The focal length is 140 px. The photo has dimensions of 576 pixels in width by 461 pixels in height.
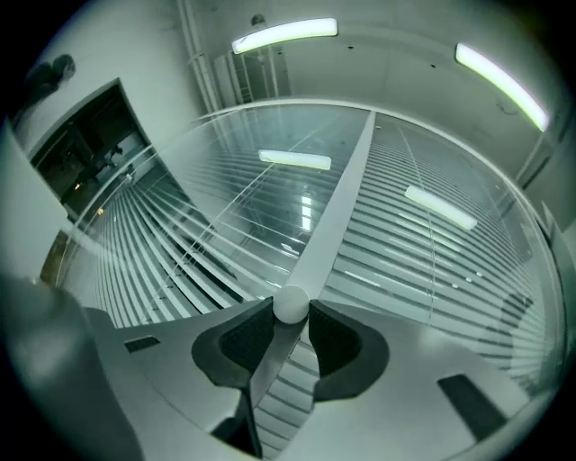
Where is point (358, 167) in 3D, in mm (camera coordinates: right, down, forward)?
(118, -109, 206)

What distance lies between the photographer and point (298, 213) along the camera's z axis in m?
0.209

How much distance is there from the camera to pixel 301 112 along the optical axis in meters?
0.641

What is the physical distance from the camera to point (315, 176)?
0.259 m

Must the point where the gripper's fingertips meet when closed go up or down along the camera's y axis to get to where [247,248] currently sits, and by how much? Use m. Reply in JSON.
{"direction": "up", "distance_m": 0.028}

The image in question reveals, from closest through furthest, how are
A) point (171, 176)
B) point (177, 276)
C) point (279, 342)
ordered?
point (279, 342), point (177, 276), point (171, 176)

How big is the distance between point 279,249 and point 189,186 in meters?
0.308

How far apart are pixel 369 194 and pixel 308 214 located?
0.400 ft

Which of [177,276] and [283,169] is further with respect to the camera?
[283,169]

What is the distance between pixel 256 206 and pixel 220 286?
0.138 metres

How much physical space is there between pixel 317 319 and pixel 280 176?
0.261 meters

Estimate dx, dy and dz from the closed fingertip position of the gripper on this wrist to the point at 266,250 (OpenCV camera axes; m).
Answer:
(-0.024, -0.027, 0.072)

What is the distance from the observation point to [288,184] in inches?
10.00

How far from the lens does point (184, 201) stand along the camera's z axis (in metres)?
0.264

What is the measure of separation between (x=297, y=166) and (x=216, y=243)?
232 millimetres

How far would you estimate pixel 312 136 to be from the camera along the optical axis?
0.394 m

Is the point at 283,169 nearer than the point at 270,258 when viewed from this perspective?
No

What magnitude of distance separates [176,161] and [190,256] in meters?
0.510

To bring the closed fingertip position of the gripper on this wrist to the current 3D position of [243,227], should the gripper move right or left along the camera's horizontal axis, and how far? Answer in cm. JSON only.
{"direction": "left", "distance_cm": 6.6}

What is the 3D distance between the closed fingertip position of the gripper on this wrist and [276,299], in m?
0.006

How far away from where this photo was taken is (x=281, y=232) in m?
0.193

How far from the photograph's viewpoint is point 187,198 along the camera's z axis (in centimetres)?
26.8

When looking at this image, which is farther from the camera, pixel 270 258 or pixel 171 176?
pixel 171 176

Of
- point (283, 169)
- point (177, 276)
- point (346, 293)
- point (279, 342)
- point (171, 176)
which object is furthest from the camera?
point (171, 176)

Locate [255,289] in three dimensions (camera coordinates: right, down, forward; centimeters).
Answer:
(-4.1, 6.9, 15.1)

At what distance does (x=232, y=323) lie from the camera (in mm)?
61

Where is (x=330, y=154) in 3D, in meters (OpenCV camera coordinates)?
(0.104, -0.196, 0.309)
